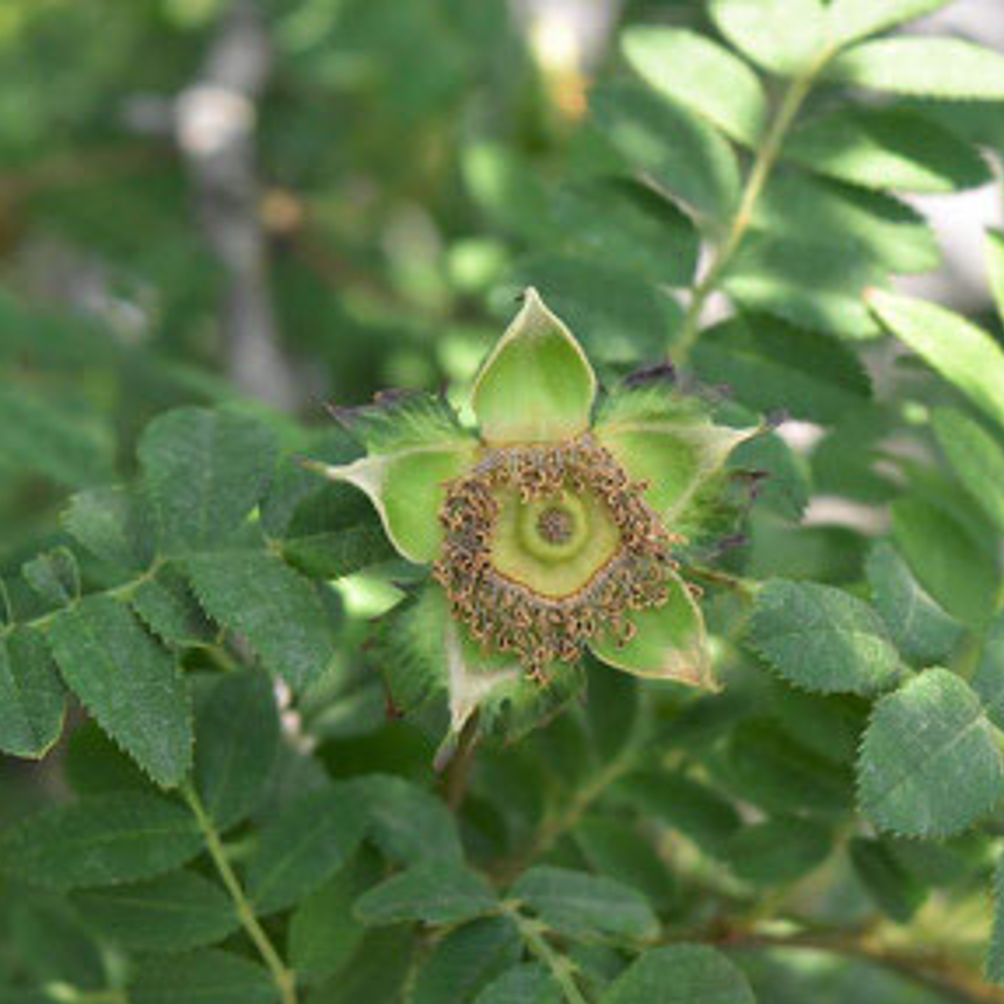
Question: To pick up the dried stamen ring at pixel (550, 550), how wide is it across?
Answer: 1.4cm.

